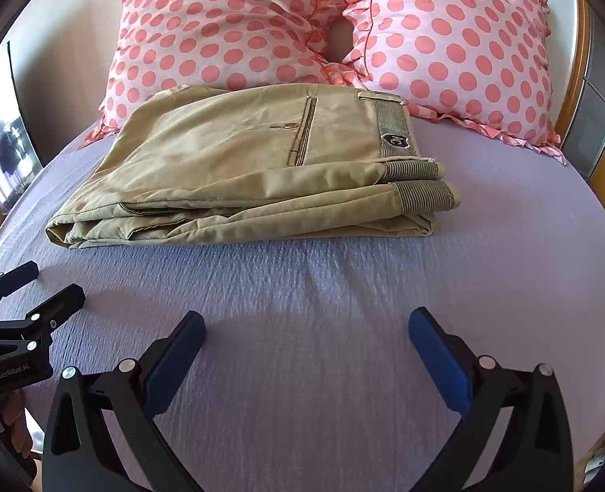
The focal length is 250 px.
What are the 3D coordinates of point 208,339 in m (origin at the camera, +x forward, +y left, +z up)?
(0.101, 0.043, -0.043)

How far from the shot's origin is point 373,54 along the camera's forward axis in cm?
24.8

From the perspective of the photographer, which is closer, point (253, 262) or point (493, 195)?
point (253, 262)

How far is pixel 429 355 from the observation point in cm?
7.9

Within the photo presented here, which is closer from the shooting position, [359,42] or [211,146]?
[211,146]

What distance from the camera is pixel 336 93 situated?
20.5cm

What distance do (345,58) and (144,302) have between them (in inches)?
15.93

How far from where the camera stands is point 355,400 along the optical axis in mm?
84

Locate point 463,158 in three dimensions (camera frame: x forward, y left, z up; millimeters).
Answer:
(200, -163, 89)

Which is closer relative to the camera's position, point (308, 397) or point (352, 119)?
point (308, 397)

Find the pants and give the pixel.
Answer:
[244, 170]

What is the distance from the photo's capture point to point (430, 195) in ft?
0.356

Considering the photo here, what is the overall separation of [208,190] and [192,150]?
7.2cm

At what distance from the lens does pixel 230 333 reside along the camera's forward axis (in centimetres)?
10.3

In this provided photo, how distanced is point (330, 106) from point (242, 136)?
82 mm

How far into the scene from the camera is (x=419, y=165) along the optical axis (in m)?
0.112

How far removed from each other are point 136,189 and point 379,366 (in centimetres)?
18.3

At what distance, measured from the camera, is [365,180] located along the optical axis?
0.115 metres
